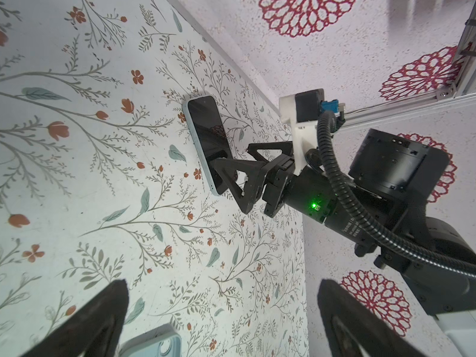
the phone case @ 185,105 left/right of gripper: Left
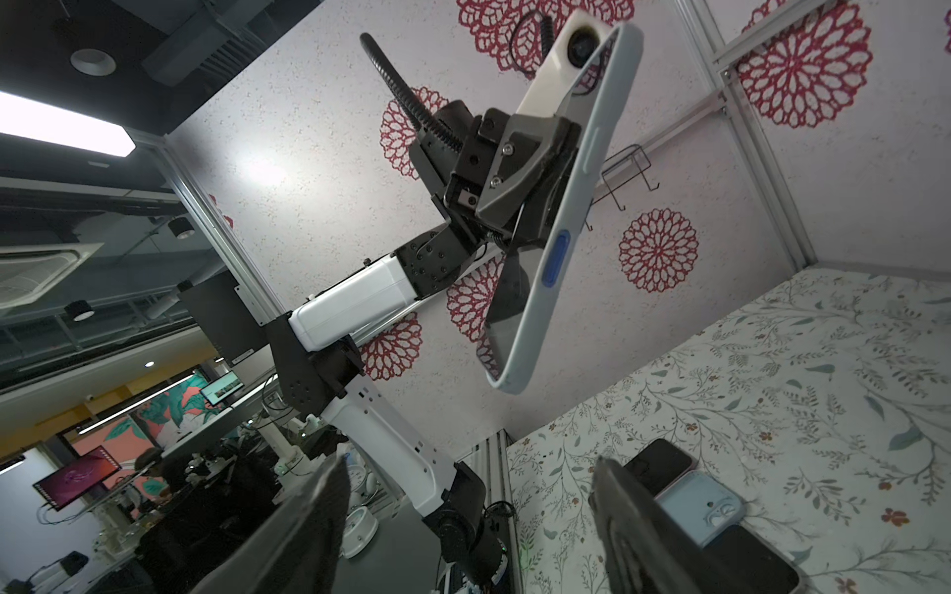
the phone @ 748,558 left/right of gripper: Right
